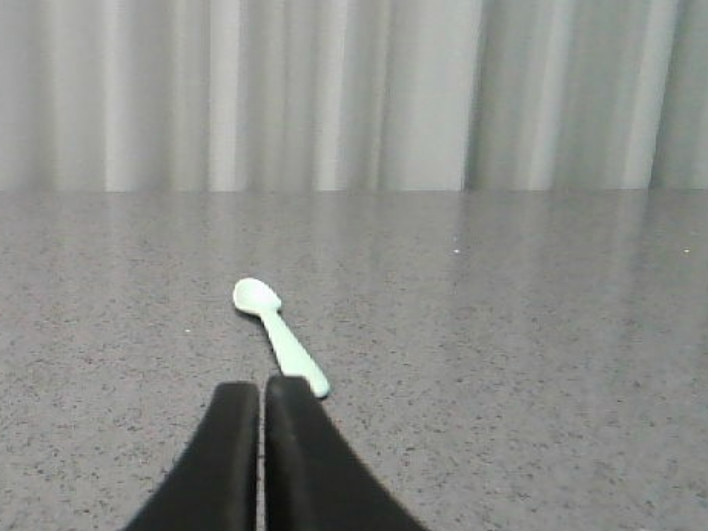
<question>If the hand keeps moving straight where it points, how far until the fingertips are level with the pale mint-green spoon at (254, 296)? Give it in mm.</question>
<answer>approx. 366 millimetres</answer>
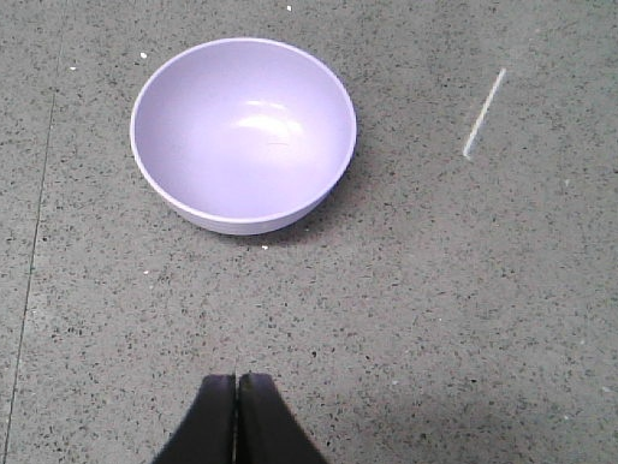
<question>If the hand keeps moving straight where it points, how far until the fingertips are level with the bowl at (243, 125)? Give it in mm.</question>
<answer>approx. 306 millimetres</answer>
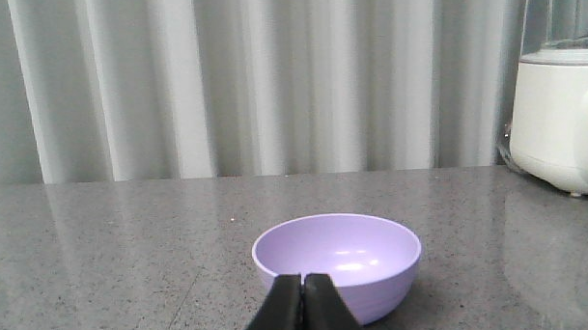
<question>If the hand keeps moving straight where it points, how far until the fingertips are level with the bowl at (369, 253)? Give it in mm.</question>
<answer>approx. 270 millimetres</answer>
